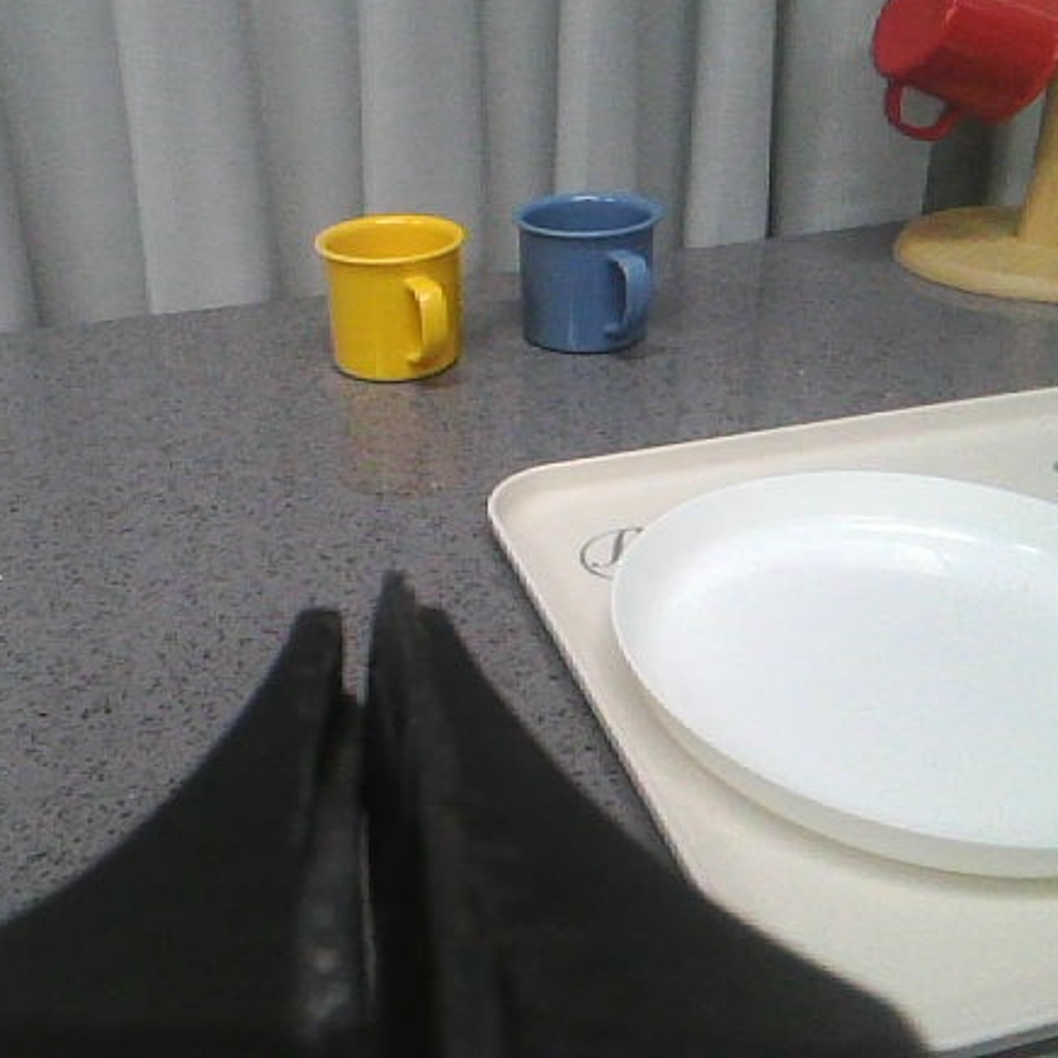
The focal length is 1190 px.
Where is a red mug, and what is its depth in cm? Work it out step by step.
Position in the image: (976, 37)
Endpoints: (876, 26), (1046, 81)
Apparent size = sqrt((1046 - 876)^2 + (81 - 26)^2) = 179 px
Real size: about 9.3 cm
Distance from the camera = focal length * real size / apparent size = 1190 * 9.3 / 179 = 61.8 cm
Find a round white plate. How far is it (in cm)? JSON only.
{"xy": [906, 658], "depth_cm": 37.9}
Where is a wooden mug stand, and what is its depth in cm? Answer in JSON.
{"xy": [1047, 251], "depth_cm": 69.7}
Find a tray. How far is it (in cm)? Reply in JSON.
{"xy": [988, 962], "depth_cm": 28.0}
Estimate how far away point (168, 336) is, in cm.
70.2
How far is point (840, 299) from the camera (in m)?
0.68
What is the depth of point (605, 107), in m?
0.73
